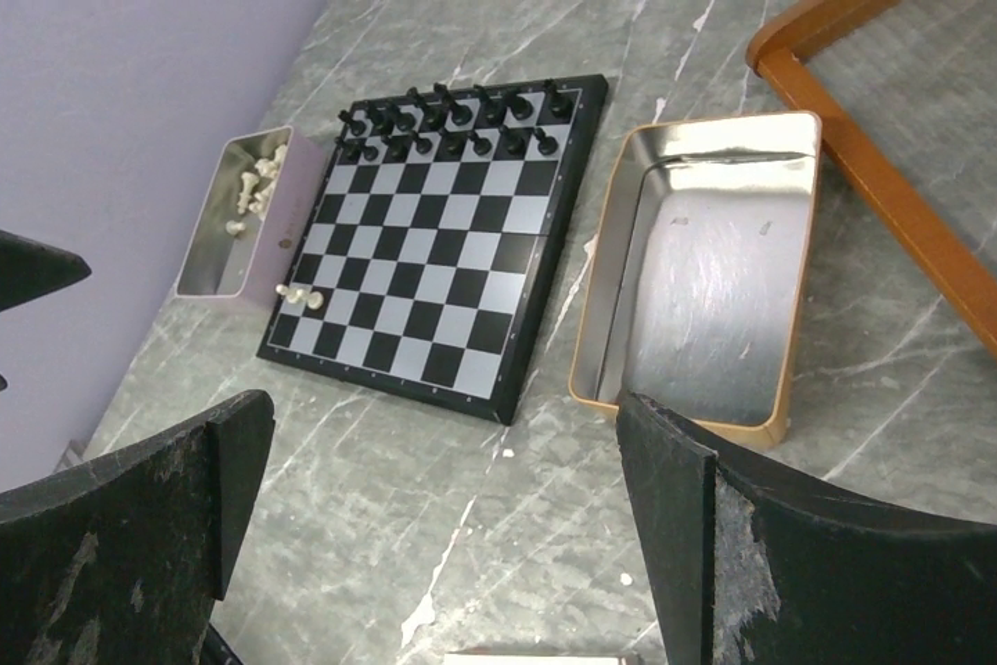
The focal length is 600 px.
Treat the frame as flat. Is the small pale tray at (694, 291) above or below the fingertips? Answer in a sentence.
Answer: In the frame, the small pale tray at (694, 291) is above the fingertips.
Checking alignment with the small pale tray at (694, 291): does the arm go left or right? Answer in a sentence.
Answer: Aligning the TCP with the small pale tray at (694, 291) requires a shift to the right.
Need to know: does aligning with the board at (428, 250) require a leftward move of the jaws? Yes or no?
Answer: yes
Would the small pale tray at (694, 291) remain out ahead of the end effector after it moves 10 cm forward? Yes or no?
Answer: yes
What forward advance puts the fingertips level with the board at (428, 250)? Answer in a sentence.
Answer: Depth-wise, along the approach, the board at (428, 250) lies in front of the fingers by 29.4 cm.
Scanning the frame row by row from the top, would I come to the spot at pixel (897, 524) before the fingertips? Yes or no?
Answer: No.
